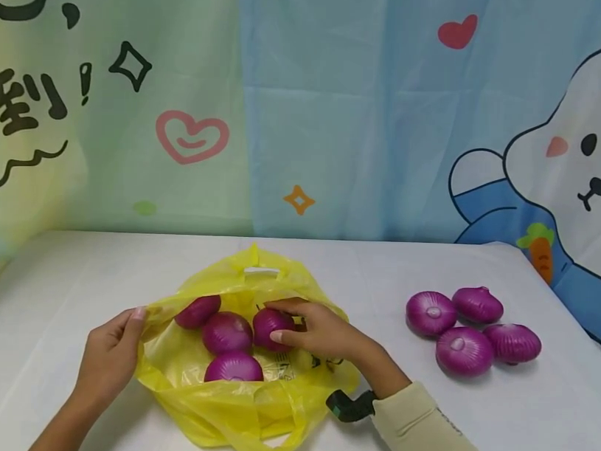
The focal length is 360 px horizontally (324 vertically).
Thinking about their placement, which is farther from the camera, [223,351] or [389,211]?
[389,211]

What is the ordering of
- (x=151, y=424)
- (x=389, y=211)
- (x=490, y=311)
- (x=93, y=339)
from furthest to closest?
(x=389, y=211) → (x=490, y=311) → (x=151, y=424) → (x=93, y=339)

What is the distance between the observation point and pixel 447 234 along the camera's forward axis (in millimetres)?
836

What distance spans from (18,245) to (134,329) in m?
0.382

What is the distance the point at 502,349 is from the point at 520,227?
14.46 inches

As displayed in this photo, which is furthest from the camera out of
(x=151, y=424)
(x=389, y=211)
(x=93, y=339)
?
(x=389, y=211)

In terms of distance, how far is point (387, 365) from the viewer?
0.431 m

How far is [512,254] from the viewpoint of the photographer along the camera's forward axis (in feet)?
2.529

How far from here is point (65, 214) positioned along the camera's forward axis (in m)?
0.681

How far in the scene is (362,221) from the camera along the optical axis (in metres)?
0.764

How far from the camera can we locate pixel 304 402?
44.6cm

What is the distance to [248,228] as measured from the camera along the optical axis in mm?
776

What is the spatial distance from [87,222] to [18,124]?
24.5cm

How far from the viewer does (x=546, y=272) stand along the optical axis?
0.731 metres

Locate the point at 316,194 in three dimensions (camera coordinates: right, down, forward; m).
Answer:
(0.030, -0.066, 0.700)

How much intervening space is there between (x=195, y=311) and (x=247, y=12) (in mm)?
479

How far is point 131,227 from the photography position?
0.747m

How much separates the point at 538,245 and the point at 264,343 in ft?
2.029

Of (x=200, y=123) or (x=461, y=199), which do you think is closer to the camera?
(x=200, y=123)

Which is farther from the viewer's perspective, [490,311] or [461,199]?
[461,199]

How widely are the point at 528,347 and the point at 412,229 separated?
0.347 metres

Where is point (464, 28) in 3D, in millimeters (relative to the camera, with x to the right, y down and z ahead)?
(243, -325, 537)

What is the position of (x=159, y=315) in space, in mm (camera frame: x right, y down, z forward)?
(-180, 128, 463)
